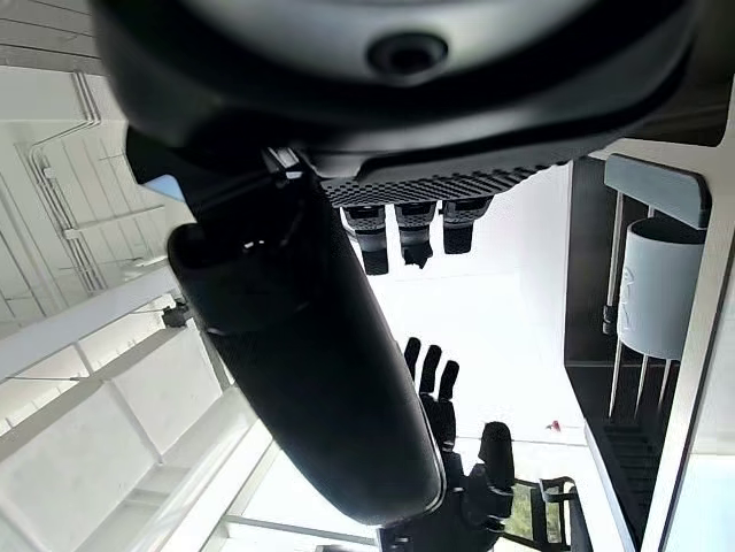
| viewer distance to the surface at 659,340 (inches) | 11.8 |
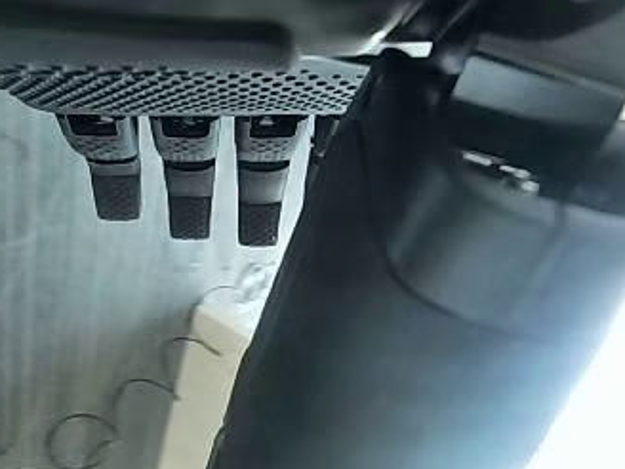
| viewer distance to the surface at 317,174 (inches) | 2.5 |
